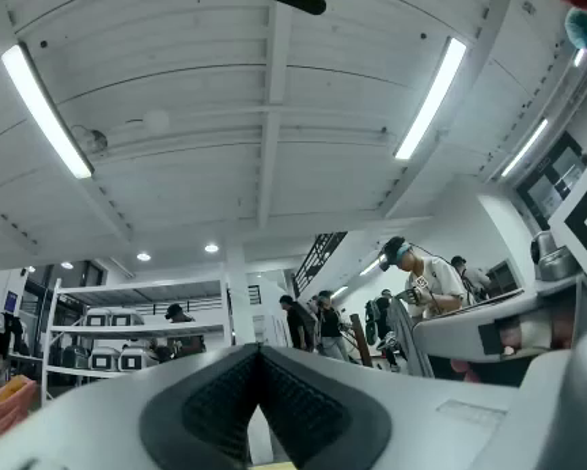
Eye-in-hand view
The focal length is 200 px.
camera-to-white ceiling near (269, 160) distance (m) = 2.00
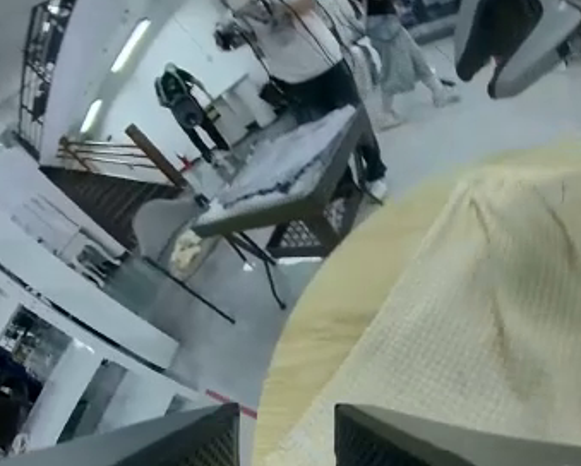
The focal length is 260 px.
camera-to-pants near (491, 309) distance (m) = 0.19
